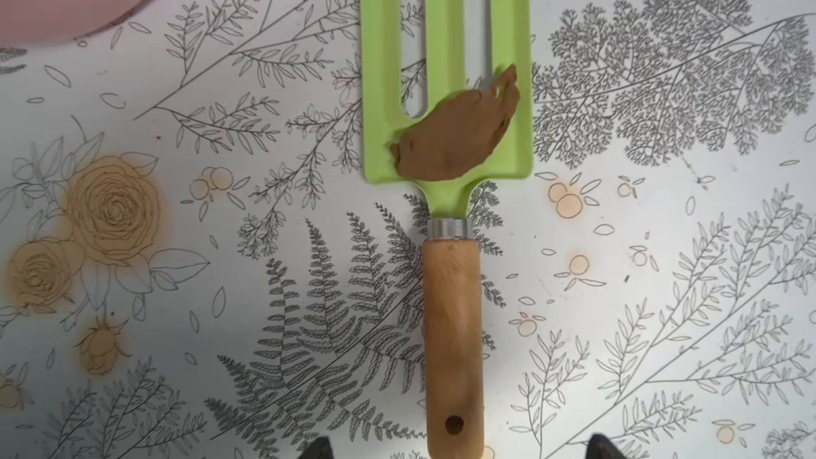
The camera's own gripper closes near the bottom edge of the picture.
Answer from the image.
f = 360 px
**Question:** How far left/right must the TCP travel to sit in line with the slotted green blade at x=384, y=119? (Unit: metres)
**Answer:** 0.029 m left

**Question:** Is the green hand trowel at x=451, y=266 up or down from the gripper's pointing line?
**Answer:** up

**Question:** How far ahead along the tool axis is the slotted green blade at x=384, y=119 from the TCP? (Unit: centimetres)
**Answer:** 9.2 cm

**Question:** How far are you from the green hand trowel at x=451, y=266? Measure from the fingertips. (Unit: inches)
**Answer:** 2.3 in

